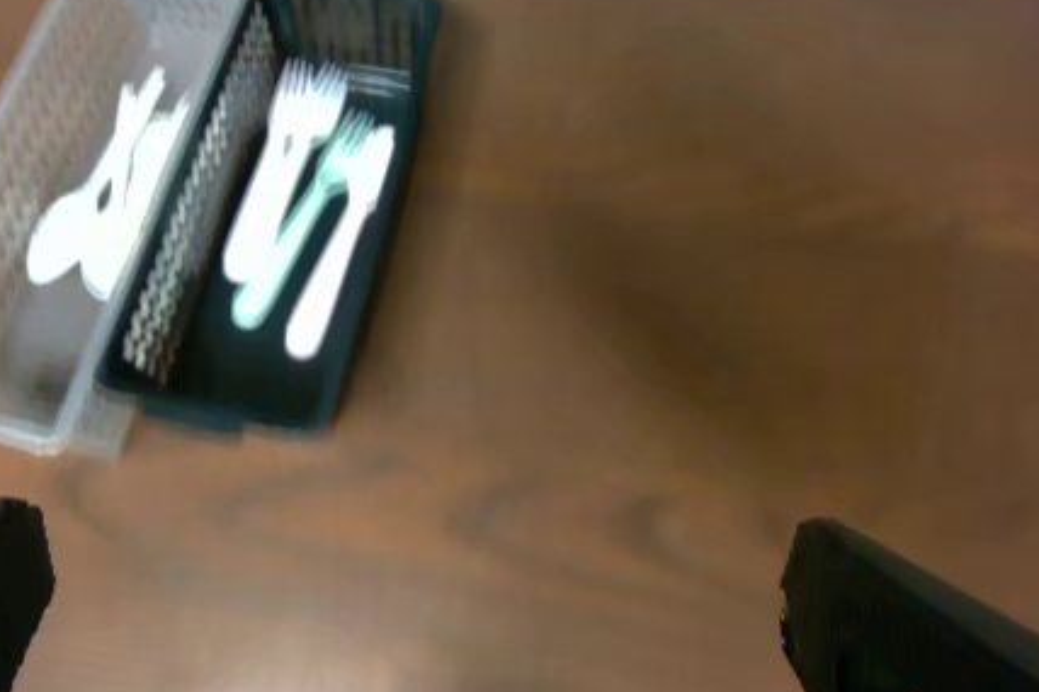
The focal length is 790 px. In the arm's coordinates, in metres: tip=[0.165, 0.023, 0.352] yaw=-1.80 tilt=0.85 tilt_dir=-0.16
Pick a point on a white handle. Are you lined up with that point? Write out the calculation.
White handle: at (316, 299)
Spot straight below the gripper: (464, 619)
Offset right in the picture ≈ -0.088 m
Offset up in the picture ≈ 0.184 m
Picture right, in the arm's axes = (cos(yaw), sin(yaw)) = (cos(-1.80), sin(-1.80)) = (-0.227, -0.974)
Picture up, in the arm's axes = (-sin(yaw), cos(yaw)) = (0.974, -0.227)
Move = offset right × picture right + offset up × picture up = -0.088 × (-0.227, -0.974) + 0.184 × (0.974, -0.227) = (0.199, 0.044) m
New position = tip + move = (0.165, 0.023) + (0.199, 0.044) = (0.364, 0.067) m
Distance to move = √(0.199² + 0.044²) = 0.204 m
Lined up (within 0.02 m)? 0.204 ≥ 0.02, so no
